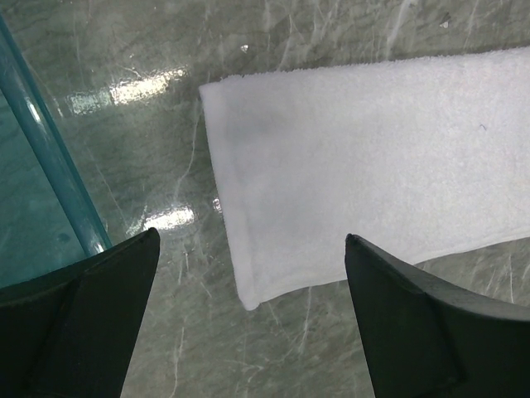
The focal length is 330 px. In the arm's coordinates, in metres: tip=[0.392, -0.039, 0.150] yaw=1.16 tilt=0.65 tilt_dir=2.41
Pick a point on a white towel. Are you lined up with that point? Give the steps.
White towel: pixel (403, 155)
Spot straight below the gripper: (222, 180)
Gap right in the image: about 0.170 m
Gap up in the image: about 0.017 m
Image right, in the arm's axes = (cos(yaw), sin(yaw)) = (cos(1.16), sin(1.16)) = (0.399, 0.917)
Image up, in the arm's axes = (-sin(yaw), cos(yaw)) = (-0.917, 0.399)
Move = gap right * image right + gap up * image up = 0.170 * (0.399, 0.917) + 0.017 * (-0.917, 0.399) = (0.052, 0.163) m
New position = tip + move = (0.392, -0.039) + (0.052, 0.163) = (0.444, 0.124) m
Length of the move = sqrt(0.052^2 + 0.163^2) = 0.171 m
Lined up (within 0.02 m)? 0.171 >= 0.02, so no
